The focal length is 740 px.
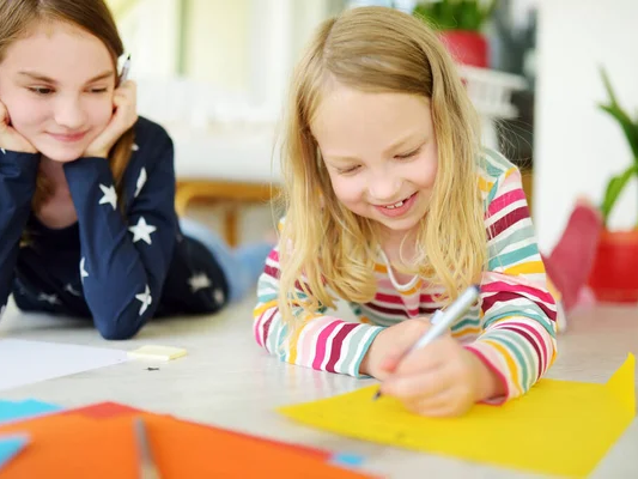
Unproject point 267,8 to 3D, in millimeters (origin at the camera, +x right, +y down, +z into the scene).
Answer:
(-210, -942, 3038)

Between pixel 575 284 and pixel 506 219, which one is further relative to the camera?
pixel 575 284

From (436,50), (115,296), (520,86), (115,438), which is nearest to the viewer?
(115,438)

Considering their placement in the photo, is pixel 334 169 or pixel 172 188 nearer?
pixel 334 169

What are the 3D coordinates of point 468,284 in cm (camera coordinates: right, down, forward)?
(18, 5, 87)

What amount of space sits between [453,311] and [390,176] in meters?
0.25

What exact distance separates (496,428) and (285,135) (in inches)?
17.9

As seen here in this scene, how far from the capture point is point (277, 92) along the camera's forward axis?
3039 mm

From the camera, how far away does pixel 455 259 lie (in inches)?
33.9

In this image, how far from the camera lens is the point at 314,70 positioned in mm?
852

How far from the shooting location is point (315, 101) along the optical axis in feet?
2.77

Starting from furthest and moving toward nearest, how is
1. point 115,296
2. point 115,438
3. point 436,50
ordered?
point 115,296 > point 436,50 > point 115,438

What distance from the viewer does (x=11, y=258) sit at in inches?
42.8

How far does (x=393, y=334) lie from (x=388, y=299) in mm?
257

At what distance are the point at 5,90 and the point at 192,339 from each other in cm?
45

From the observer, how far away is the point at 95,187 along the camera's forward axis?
1.07 m

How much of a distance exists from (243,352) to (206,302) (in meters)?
0.42

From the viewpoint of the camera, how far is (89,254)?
1075 millimetres

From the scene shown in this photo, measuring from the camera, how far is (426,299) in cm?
101

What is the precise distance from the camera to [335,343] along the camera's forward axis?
86 centimetres

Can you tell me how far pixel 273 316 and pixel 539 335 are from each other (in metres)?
0.36

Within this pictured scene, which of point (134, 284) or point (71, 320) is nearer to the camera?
point (134, 284)

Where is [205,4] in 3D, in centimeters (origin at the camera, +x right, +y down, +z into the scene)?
(-43, -88, 278)
